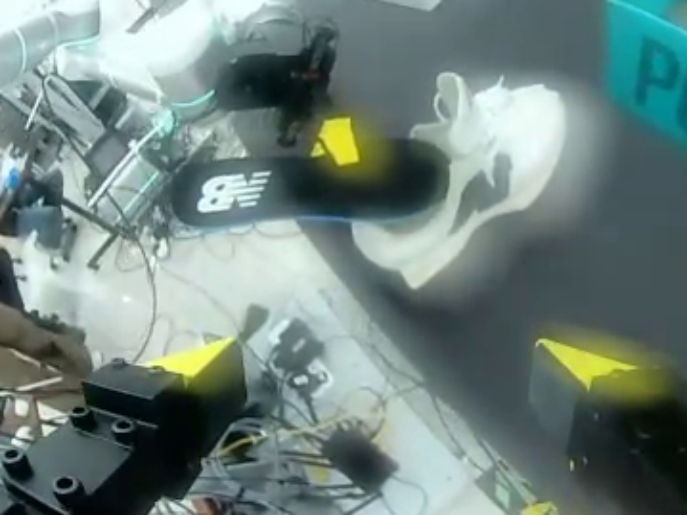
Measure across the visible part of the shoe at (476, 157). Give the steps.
True size ≈ 25.2 cm
Endpoints: (406, 281), (516, 89)
Size in the image = √((516 - 406)² + (281 - 89)²) = 221 px
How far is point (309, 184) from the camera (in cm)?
31.5
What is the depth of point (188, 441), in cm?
7.6
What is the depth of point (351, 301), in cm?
124.7
